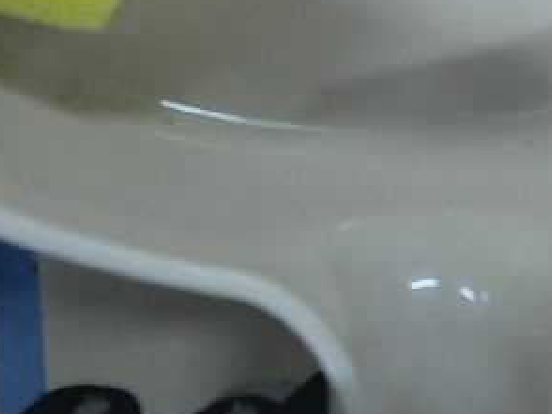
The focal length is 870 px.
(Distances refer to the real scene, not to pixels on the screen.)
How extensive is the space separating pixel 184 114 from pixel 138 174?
25mm

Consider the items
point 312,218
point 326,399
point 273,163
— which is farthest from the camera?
point 273,163

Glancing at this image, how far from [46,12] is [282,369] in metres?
0.083

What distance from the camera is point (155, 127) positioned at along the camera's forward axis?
0.541 feet

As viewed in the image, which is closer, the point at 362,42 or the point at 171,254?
the point at 171,254

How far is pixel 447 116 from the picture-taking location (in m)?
0.171

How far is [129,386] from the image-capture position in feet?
0.587

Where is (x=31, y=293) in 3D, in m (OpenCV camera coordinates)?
(-0.047, 0.017, 0.175)

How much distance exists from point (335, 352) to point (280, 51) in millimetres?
74

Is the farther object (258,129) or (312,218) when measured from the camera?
(258,129)

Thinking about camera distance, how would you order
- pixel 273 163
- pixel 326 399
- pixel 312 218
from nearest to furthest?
pixel 326 399 < pixel 312 218 < pixel 273 163

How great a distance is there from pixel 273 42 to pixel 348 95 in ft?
0.059

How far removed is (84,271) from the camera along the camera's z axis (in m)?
0.175

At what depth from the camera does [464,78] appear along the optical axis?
0.558 feet

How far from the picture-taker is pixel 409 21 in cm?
16.9

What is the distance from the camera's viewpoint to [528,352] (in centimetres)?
11.5

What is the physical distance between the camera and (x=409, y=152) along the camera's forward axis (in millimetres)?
167

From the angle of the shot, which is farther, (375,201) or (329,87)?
(329,87)

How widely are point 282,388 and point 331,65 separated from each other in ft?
0.250

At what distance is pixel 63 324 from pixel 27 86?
47mm

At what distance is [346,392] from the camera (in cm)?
11.0

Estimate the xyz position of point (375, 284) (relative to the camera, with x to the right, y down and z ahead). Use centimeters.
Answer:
(1.4, 1.1, 12.5)

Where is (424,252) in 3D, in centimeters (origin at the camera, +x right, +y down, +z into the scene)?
(2.2, 0.7, 12.9)
